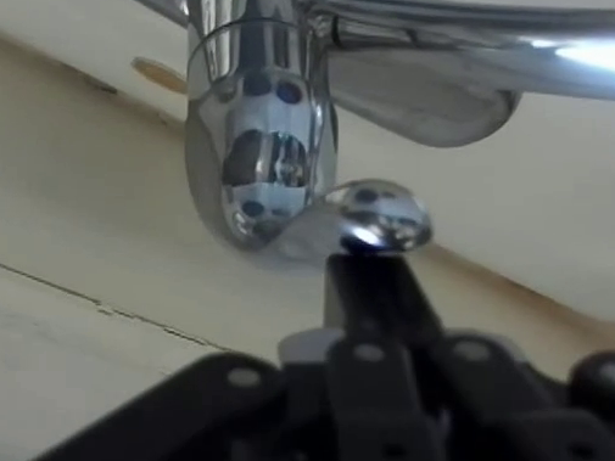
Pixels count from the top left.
camera-to-spot at (219,256) distance ... 15.7 inches.
straight-line distance the spot at (201,344) to the spot at (512,103) ... 6.6 inches.
Euclidean the spot at (572,346)–the spot at (45,322) ... 12.3 inches.
camera-nearest of the spot at (201,344) and the spot at (572,346) ... The spot at (201,344).
the spot at (457,228) camera range ... 17.9 inches.
estimated 3D distance, the spot at (457,228) to the spot at (219,256) ... 5.0 inches.
camera depth of the spot at (598,208) ... 17.6 inches.
